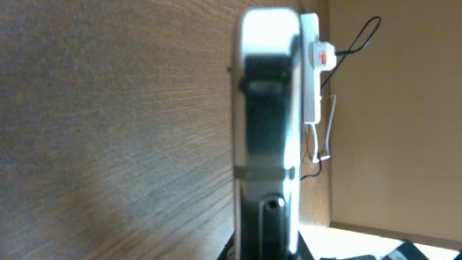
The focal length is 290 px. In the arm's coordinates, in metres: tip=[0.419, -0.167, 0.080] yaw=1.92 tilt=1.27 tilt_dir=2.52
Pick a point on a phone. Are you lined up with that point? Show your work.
Phone: at (267, 87)
Going straight down, the gripper lands at: (73, 212)
Offset right in the picture: about -0.044 m, ignoring height (the point only appears right of the landing spot because of the viewpoint)
Offset up in the picture: about 0.037 m
Picture right, in the arm's axes = (cos(yaw), sin(yaw)) = (cos(1.92), sin(1.92)) = (-0.342, 0.940)
Picture up, in the arm's axes = (-sin(yaw), cos(yaw)) = (-0.940, -0.342)
Move = offset right * picture right + offset up * picture up = -0.044 * (-0.342, 0.940) + 0.037 * (-0.940, -0.342) = (-0.020, -0.054) m
New position = tip + move = (0.419, -0.167) + (-0.020, -0.054) = (0.399, -0.221) m
Distance to move = sqrt((-0.020)^2 + (-0.054)^2) = 0.058 m
Lined up (within 0.02 m)? 0.058 >= 0.02, so no
